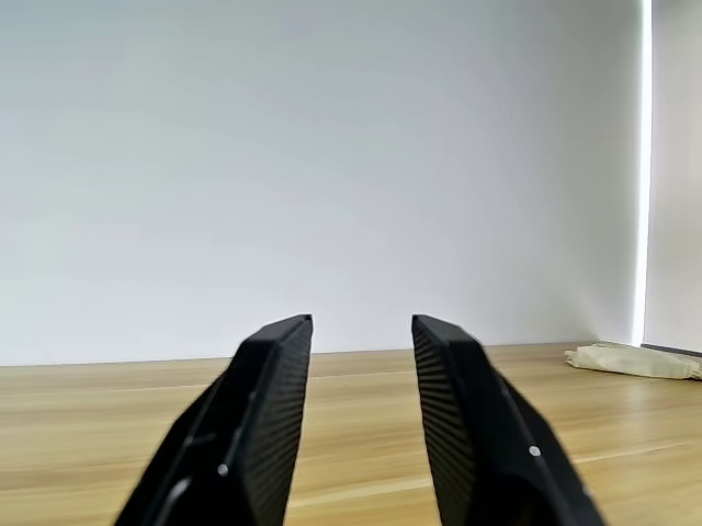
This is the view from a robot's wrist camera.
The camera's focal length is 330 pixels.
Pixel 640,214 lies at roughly 83.9 cm from the camera.
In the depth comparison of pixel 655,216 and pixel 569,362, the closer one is pixel 569,362.
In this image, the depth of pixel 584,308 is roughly 82.0 cm.
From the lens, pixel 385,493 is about 24.4 cm away.
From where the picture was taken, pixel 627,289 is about 84.8 cm away.
